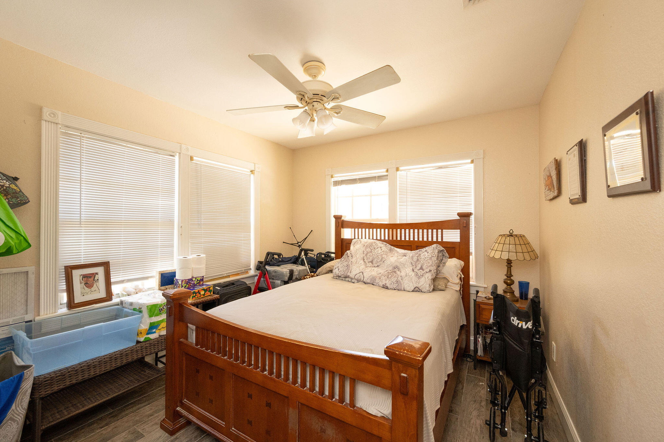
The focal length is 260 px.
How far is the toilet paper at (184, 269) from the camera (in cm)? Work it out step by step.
Edge pixels: (183, 256), (183, 279)
Actual size ≈ 20.6 cm
Size in the image = 279 - 256 = 23 px
Depth = focal length × actual size / size in the image = 260 × 20.6 / 23 = 232.9 cm
